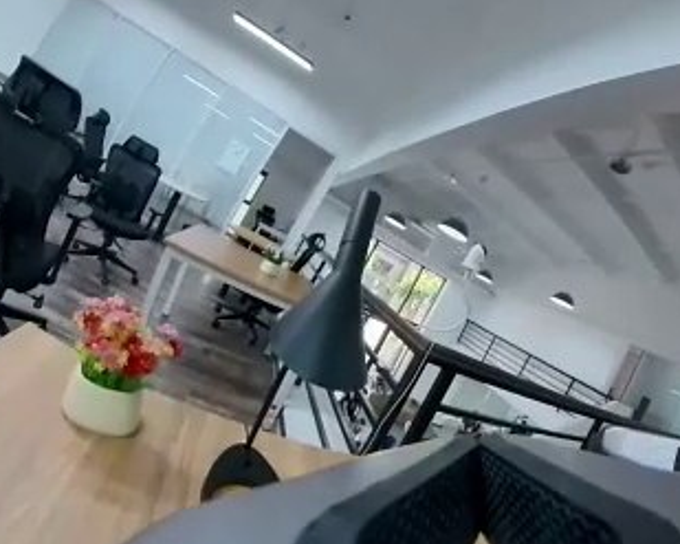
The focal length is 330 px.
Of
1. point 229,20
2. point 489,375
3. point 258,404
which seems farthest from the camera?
point 229,20

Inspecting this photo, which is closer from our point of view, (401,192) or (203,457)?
(203,457)

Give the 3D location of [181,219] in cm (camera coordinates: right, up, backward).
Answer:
(-233.1, 73.9, -501.3)

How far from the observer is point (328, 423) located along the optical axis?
1818 millimetres

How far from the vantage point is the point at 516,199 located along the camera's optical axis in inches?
181.12

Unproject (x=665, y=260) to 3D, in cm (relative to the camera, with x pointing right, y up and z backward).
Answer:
(464.1, 15.5, -327.7)

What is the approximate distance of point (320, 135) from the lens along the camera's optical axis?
16.783 ft

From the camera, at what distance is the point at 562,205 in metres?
4.05

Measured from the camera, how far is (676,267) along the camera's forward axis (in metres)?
3.21

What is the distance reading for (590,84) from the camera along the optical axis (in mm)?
879

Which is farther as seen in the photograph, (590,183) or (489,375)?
(590,183)

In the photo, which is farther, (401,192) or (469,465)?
(401,192)

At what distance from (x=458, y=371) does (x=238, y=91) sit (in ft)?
16.66

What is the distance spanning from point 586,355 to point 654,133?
4.73 m

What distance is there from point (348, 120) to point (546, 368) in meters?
5.97

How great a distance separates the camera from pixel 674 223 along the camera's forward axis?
2.57 metres

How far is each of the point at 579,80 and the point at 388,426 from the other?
157.8 centimetres

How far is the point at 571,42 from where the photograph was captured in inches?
47.88

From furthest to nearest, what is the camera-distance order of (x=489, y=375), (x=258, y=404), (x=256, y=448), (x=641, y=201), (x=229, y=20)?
(x=229, y=20) → (x=641, y=201) → (x=258, y=404) → (x=489, y=375) → (x=256, y=448)

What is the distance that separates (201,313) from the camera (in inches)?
123.69

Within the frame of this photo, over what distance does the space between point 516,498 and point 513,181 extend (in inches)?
199.38

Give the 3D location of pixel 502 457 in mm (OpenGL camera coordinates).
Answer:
(42, -54, -79)

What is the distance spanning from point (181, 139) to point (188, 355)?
141.18 inches
